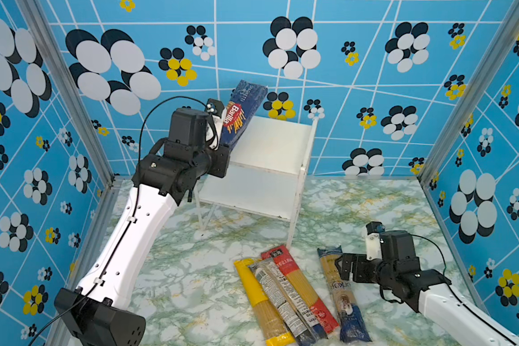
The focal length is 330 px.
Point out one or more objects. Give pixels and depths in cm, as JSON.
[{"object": "red spaghetti bag", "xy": [278, 255], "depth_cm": 98.4}]
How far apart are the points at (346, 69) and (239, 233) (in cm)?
58.7
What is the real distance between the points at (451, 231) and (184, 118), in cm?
100.8
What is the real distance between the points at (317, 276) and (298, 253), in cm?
9.4
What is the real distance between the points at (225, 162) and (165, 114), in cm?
50.5
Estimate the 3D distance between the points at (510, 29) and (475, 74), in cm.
13.4
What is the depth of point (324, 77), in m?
0.97
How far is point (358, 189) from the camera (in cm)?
119.4
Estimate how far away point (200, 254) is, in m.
1.03
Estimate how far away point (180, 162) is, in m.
0.56
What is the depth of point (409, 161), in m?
1.20
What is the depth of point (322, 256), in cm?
99.1
